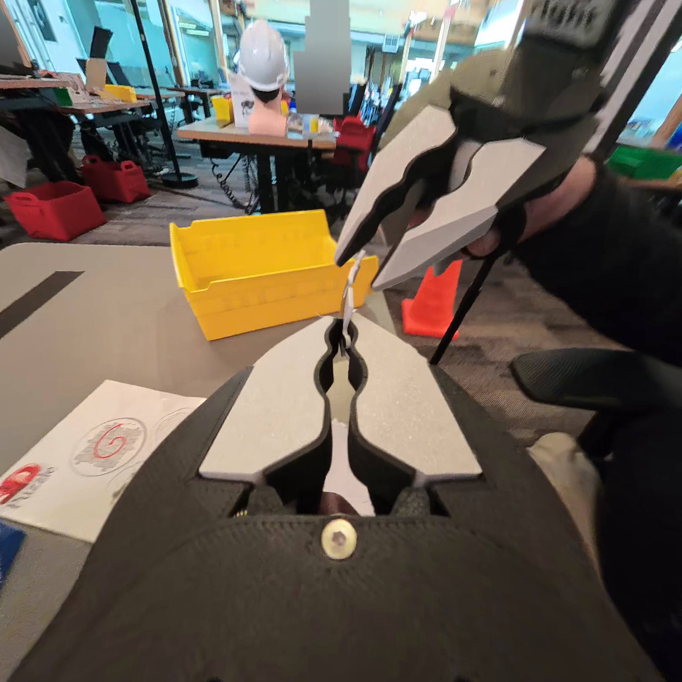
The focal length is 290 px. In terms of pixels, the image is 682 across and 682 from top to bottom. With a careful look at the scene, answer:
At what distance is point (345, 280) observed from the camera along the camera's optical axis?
451 mm

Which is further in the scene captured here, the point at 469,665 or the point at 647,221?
the point at 647,221

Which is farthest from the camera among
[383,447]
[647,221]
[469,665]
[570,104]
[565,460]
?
[565,460]

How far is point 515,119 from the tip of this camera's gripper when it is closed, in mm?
131

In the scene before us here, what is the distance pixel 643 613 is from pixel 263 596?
332 millimetres

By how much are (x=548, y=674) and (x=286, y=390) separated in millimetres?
70

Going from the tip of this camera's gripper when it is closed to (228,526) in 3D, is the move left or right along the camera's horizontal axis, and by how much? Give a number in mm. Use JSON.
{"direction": "left", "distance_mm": 20}

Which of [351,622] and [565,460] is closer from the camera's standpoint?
[351,622]

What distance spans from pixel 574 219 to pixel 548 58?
0.112 meters

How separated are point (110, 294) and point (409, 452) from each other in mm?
598

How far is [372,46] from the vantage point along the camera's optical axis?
16.293 feet

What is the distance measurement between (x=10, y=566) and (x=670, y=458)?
54.0cm

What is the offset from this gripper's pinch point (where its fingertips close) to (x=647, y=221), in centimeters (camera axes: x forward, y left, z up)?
(8.4, -24.3, 8.5)

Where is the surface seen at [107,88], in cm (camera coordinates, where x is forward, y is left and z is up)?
(273.4, 223.5, 240.8)

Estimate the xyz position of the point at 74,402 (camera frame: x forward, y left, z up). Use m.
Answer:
(0.330, 0.307, -0.071)

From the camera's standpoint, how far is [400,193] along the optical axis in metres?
0.145

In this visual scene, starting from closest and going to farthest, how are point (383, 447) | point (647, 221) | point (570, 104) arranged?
point (383, 447)
point (570, 104)
point (647, 221)

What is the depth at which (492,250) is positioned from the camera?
176 millimetres

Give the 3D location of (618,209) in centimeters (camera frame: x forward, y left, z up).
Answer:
(21.7, -21.0, 10.0)

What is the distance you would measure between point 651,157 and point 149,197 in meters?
3.953

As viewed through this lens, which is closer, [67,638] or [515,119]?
[67,638]

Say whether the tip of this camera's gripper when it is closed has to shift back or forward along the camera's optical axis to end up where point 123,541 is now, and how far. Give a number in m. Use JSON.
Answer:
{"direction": "back", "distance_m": 0.091}

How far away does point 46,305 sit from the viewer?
1.492 feet

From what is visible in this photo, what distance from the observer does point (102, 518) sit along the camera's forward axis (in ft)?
0.815

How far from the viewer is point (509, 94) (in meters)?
0.145

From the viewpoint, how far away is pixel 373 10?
15.802 feet

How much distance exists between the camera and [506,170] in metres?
0.133
